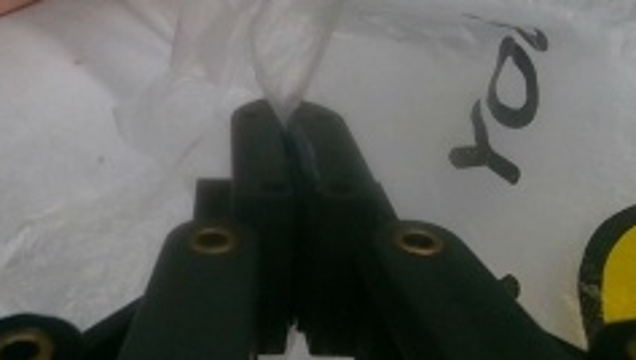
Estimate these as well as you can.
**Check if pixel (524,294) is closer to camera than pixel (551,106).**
Yes.

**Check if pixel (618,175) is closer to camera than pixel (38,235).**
No.

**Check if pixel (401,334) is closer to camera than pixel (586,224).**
Yes.

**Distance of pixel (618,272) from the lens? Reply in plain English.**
18.6 centimeters.

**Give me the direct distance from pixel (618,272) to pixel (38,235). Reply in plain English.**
17.8 centimeters

